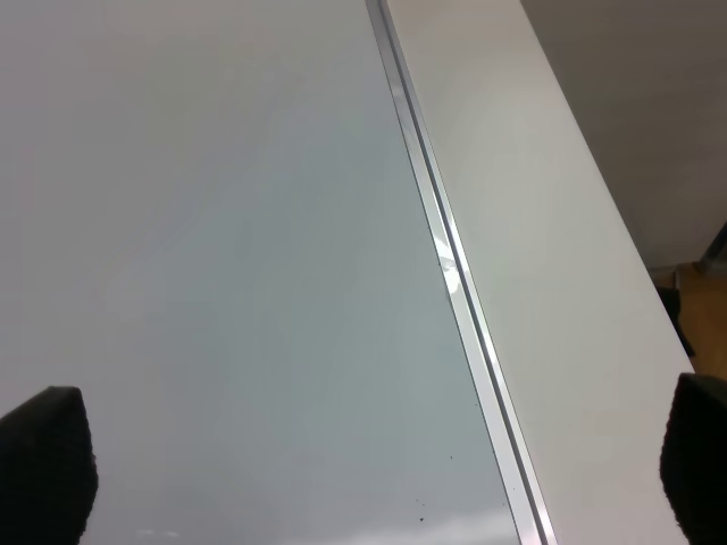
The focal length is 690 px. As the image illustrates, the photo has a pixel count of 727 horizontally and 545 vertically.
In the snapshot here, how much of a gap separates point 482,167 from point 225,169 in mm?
192

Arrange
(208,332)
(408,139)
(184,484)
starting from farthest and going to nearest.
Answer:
(408,139)
(208,332)
(184,484)

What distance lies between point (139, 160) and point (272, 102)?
0.117m

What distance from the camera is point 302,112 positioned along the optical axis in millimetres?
554

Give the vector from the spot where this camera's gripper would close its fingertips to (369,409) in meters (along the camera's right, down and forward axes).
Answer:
(0.000, 0.049, 0.278)

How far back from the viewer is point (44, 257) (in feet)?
1.487

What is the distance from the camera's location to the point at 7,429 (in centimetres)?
9.9

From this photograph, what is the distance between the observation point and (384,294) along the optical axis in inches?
17.65

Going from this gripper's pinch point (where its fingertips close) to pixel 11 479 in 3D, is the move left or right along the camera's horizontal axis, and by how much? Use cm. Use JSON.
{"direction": "left", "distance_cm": 5.0}

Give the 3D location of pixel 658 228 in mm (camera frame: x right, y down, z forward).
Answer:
(548, -84, 1310)

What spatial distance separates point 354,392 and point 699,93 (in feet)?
2.793

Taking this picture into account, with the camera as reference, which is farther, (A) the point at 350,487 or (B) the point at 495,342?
(B) the point at 495,342

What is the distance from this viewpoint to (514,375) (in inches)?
16.32

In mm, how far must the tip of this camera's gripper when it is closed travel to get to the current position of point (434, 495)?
267

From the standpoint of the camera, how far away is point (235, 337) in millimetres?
424

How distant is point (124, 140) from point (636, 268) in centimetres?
38.0

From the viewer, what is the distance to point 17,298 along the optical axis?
434 millimetres

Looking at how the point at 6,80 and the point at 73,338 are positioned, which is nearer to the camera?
the point at 73,338

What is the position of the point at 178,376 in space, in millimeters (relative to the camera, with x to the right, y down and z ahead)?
(-109, 60, 406)

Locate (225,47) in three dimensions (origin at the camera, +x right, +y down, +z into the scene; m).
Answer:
(-0.122, -0.196, 0.603)

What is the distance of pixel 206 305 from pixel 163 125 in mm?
176

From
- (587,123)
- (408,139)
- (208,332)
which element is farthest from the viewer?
(587,123)

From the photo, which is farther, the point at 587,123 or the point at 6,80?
the point at 587,123

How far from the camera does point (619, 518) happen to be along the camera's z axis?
364mm

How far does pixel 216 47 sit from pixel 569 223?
0.335 m

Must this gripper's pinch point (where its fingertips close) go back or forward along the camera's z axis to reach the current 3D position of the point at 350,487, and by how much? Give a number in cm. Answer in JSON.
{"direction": "forward", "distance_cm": 25.0}

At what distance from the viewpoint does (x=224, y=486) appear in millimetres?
368
